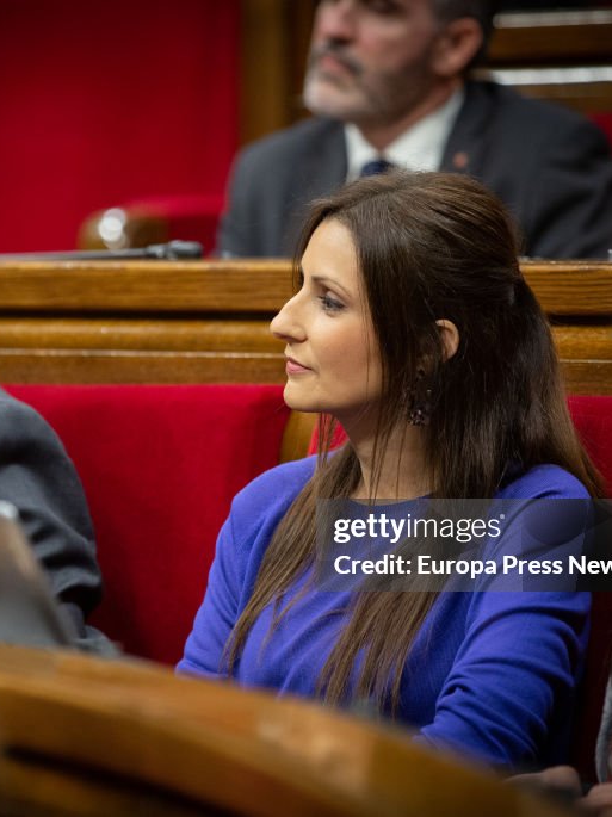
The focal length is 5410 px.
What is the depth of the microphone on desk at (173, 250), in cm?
533.6
